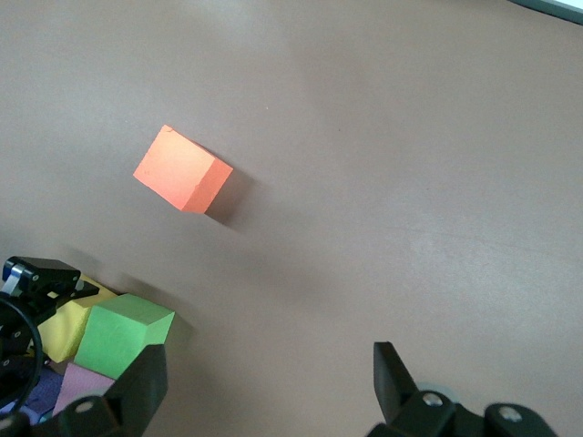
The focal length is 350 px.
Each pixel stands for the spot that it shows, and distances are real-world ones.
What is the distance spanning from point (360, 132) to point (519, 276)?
0.694 feet

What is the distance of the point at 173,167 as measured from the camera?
1.077 ft

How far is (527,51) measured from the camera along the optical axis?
1.134 ft

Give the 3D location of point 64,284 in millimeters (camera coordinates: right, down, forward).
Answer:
(-221, 62, 336)

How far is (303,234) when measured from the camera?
1.215ft

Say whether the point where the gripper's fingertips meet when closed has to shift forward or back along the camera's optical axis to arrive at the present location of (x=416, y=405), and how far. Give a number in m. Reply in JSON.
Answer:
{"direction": "back", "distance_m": 0.062}

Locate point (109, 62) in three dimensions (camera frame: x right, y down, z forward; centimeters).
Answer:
(-21.5, -18.4, 40.8)

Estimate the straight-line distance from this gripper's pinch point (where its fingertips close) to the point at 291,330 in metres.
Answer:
0.213

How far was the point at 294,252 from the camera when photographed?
371mm

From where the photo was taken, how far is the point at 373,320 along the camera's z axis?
0.358 m

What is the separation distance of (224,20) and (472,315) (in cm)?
40.8

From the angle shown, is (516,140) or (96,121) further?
(96,121)

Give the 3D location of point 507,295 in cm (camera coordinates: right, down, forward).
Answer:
(20.9, 7.4, 34.1)

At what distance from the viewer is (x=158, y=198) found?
1.293ft

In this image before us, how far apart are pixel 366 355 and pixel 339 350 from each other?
2.8 cm

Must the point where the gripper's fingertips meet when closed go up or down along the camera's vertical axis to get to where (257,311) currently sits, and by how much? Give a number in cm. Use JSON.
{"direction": "down", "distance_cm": 3.8}

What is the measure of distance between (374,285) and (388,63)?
0.230 m

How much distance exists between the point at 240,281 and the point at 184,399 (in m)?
0.145

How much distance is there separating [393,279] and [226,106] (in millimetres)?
256

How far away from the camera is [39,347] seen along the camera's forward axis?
291mm

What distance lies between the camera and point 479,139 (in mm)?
349

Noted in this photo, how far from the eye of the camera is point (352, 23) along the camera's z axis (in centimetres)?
37.1

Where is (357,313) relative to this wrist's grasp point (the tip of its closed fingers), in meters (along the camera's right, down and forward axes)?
(0.076, 0.036, 0.197)

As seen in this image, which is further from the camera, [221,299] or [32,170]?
[32,170]

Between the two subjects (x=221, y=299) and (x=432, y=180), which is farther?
(x=221, y=299)
